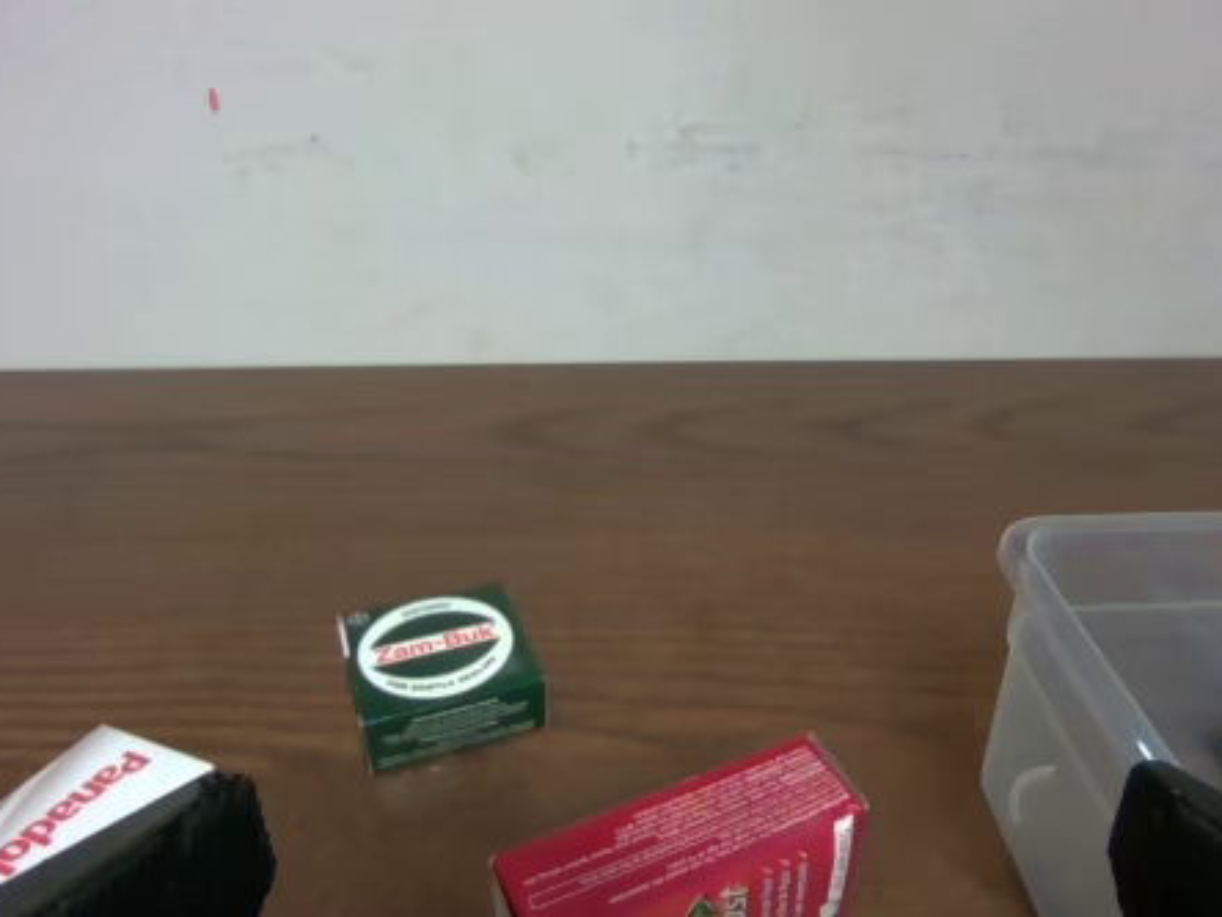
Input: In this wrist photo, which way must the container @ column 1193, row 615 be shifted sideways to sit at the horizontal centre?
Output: left
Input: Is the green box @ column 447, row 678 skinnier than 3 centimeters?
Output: nope
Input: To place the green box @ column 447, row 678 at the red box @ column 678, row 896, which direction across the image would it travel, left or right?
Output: right
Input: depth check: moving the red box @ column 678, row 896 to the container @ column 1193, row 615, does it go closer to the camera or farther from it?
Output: farther
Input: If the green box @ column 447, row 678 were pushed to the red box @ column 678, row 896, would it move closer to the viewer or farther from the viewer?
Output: closer
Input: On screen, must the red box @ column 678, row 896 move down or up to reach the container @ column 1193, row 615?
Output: up
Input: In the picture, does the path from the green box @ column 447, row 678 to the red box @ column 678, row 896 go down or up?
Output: down
